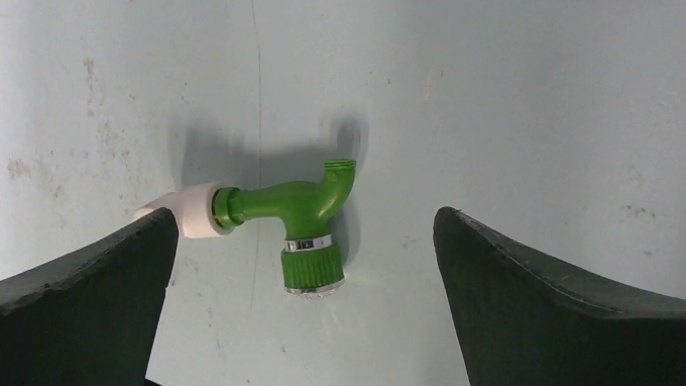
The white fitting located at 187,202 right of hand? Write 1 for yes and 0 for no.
0

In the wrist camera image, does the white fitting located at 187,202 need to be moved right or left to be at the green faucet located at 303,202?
right

